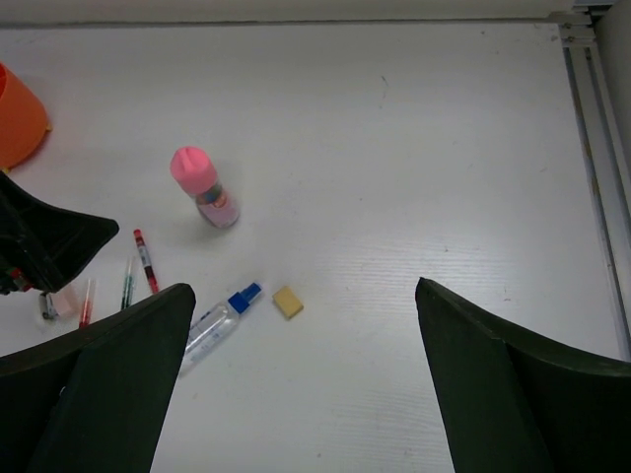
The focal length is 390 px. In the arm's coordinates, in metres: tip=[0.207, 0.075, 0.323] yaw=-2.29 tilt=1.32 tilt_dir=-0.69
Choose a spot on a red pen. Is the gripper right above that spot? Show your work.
Red pen: at (143, 251)
Where the gripper would land: (342, 376)
Gap right in the picture ≈ -0.249 m
Gap up in the picture ≈ 0.153 m
Picture right, in the arm's axes = (cos(yaw), sin(yaw)) = (cos(-2.29), sin(-2.29)) = (-0.659, -0.752)
Picture up, in the arm's axes = (-sin(yaw), cos(yaw)) = (0.752, -0.659)
Move = gap right × picture right + gap up × picture up = -0.249 × (-0.659, -0.752) + 0.153 × (0.752, -0.659) = (0.279, 0.086) m
New position = tip + move = (0.207, 0.075) + (0.279, 0.086) = (0.486, 0.161) m
Length of the move = √(0.279² + 0.086²) = 0.292 m
Lined up (within 0.02 m)? 0.292 ≥ 0.02, so no
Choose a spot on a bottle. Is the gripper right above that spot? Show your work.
Bottle: at (193, 171)
Where the gripper would land: (342, 376)
Gap right in the picture ≈ -0.138 m
Gap up in the picture ≈ 0.183 m
Picture right, in the arm's axes = (cos(yaw), sin(yaw)) = (cos(-2.29), sin(-2.29)) = (-0.659, -0.752)
Picture up, in the arm's axes = (-sin(yaw), cos(yaw)) = (0.752, -0.659)
Move = gap right × picture right + gap up × picture up = -0.138 × (-0.659, -0.752) + 0.183 × (0.752, -0.659) = (0.229, -0.017) m
New position = tip + move = (0.207, 0.075) + (0.229, -0.017) = (0.436, 0.058) m
Length of the move = √(0.229² + (-0.017)²) = 0.230 m
Lined up (within 0.02 m)? 0.230 ≥ 0.02, so no
